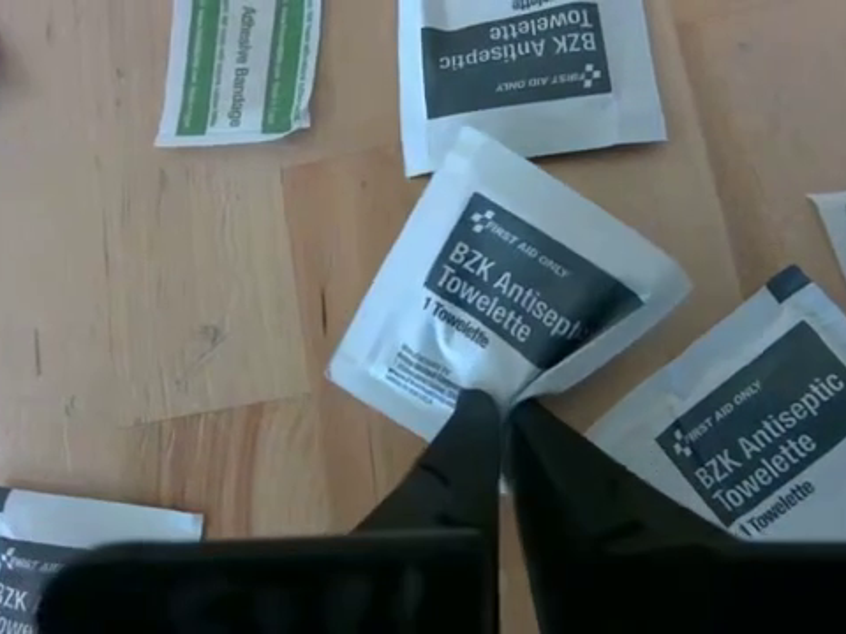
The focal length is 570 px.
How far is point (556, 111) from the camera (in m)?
0.114
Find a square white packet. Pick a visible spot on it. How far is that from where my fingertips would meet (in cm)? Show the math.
Where the fingertips would meet: pixel (510, 421), depth ≈ 11.0 cm
Square white packet: pixel (526, 69), depth ≈ 11.6 cm
Ahead = object depth − fingertip depth = 11.6 − 11.0 = 0.6 cm
Right of the fingertips ≈ 0.4 cm
Down from the fingertips ≈ -7.0 cm
Distance = √(ahead² + right² + down²) = √(0.6² + 0.4² + (-7.0)²) = 7.0 cm
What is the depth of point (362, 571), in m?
0.035
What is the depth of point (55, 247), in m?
0.123
